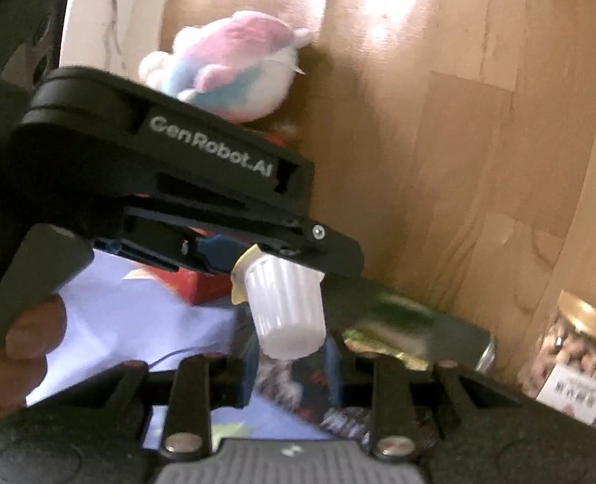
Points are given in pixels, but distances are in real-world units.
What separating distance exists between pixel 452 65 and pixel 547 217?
0.556 ft

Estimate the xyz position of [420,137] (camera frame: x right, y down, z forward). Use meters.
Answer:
(0.122, -0.105, 0.335)

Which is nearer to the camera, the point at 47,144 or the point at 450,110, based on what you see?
the point at 47,144

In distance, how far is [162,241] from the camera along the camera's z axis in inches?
6.26

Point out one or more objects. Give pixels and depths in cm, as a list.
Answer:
- cup (287, 304): 13.3 cm

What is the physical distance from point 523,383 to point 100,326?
0.386 meters

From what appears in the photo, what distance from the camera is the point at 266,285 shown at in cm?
14.0

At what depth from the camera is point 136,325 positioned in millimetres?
306

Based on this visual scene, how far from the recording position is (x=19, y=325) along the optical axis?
0.081 m

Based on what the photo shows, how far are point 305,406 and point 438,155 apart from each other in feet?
0.845

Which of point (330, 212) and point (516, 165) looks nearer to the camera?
point (516, 165)

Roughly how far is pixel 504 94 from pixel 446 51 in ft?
0.233

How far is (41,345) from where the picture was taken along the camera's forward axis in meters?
0.088

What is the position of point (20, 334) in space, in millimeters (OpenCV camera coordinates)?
(-82, 27, 80)

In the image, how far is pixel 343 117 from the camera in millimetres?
381

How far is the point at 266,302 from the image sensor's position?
135 millimetres

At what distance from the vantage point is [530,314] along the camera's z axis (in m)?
0.298

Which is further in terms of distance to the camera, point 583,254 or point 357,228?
point 357,228
